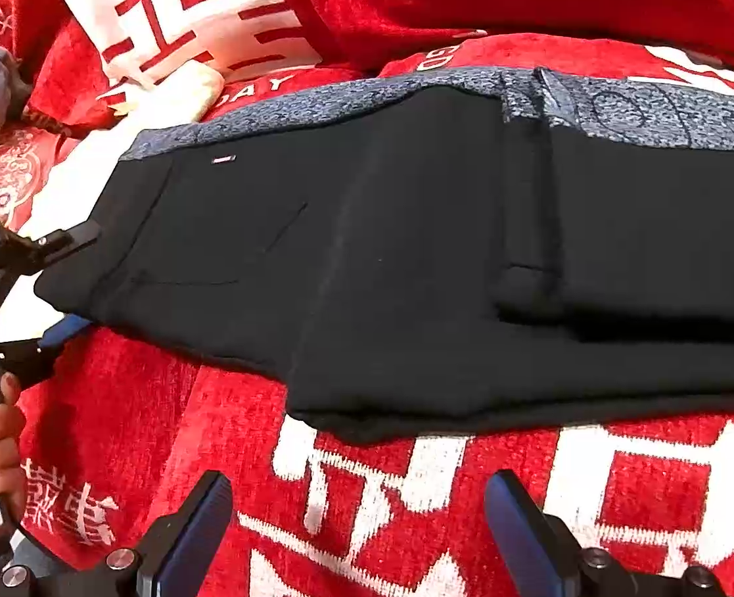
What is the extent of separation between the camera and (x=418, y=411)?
0.135 metres

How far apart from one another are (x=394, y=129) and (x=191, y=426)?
0.192 m

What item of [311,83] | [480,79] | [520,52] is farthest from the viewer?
[311,83]

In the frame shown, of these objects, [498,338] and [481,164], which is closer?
[498,338]

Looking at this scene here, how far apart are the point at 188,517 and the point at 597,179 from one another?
0.166m

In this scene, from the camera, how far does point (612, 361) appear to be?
0.117 m

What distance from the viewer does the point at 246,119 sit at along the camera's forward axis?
0.886 ft

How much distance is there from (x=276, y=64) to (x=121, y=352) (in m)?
0.372

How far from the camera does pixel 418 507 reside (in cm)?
12.9

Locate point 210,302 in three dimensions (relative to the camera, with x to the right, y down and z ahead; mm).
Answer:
(-87, 0, 217)

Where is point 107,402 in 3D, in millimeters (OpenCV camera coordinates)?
(-178, 63, 231)

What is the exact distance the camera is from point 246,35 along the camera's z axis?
1.260 feet

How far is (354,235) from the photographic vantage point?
177 millimetres

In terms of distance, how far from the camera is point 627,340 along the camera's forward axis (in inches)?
4.65

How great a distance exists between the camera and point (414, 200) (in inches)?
6.96

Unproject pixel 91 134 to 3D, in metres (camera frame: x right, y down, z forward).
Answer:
(-0.417, -0.277, 0.491)

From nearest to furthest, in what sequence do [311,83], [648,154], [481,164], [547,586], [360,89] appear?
[547,586] → [648,154] → [481,164] → [360,89] → [311,83]

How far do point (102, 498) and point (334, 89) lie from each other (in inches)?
12.10

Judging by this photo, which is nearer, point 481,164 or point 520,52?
point 481,164

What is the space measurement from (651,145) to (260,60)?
1.438 ft

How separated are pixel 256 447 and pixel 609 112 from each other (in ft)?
0.718

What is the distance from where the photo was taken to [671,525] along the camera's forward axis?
0.090 meters
